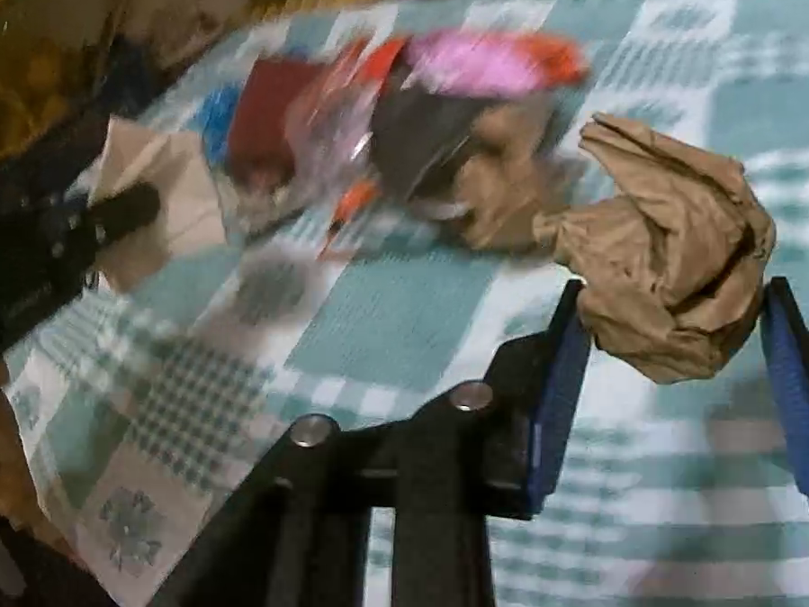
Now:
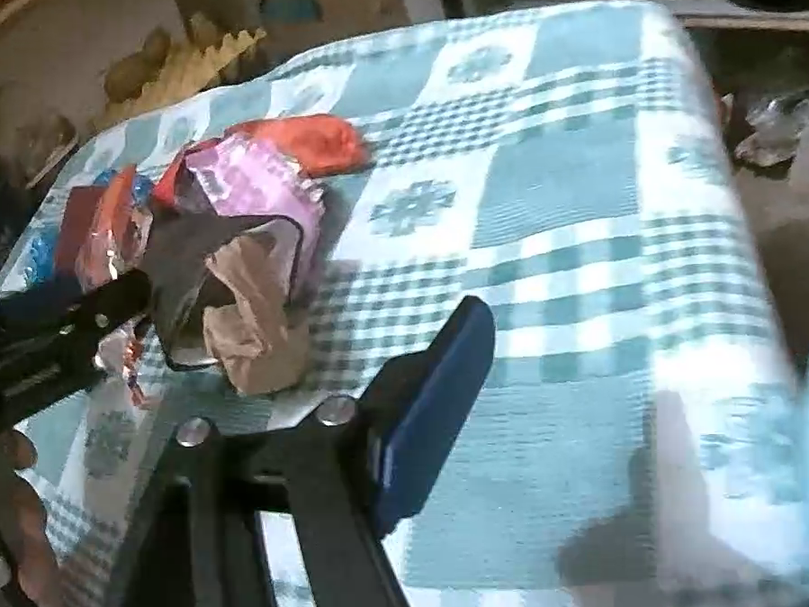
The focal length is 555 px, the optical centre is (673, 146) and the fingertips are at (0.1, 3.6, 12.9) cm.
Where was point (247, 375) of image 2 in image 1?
[500, 228]
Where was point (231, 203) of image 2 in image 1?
[460, 88]
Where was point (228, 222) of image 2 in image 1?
[467, 101]
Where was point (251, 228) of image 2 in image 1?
[504, 106]
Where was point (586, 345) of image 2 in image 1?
out of view
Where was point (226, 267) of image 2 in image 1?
[488, 131]
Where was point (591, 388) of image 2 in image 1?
out of view
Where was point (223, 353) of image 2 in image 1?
[486, 202]
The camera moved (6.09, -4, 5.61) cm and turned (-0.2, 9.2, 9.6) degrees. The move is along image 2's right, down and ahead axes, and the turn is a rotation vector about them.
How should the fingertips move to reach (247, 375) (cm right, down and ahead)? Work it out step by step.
Same point in image 1: (500, 228)
Lens distortion: too large to triangulate
Estimated depth ≈ 14.6 cm
Right of the camera ≈ -15.7 cm
Down from the camera ≈ 8.4 cm
From the fingertips = (right, down, depth) − fingertips = (-15.7, 8.4, 14.6) − (0.1, 3.6, 12.9) = (-15.8, 4.8, 1.7) cm
If I closed now, would that point be between the fingertips? no
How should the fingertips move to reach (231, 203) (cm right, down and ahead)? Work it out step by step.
Same point in image 1: (460, 88)
Lens distortion: too large to triangulate
Estimated depth ≈ 23.0 cm
Right of the camera ≈ -24.1 cm
Down from the camera ≈ 3.1 cm
From the fingertips = (right, down, depth) − fingertips = (-24.1, 3.1, 23.0) − (0.1, 3.6, 12.9) = (-24.2, -0.5, 10.1) cm
If I closed now, would that point be between the fingertips? no
